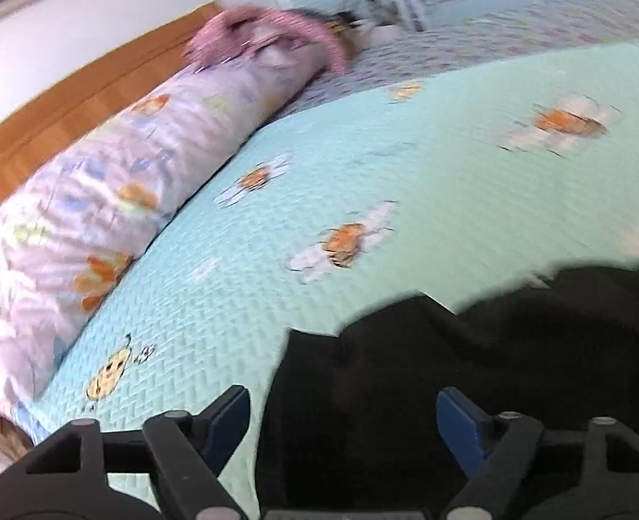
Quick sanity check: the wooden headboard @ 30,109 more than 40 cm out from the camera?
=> yes
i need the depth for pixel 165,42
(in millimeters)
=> Looks like 1466 mm.
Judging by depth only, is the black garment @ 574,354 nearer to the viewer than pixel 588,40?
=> yes
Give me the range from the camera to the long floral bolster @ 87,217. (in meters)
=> Approximately 0.732 m.
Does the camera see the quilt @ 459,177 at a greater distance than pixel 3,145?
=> no
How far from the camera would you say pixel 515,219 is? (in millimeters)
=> I'd say 372 mm.
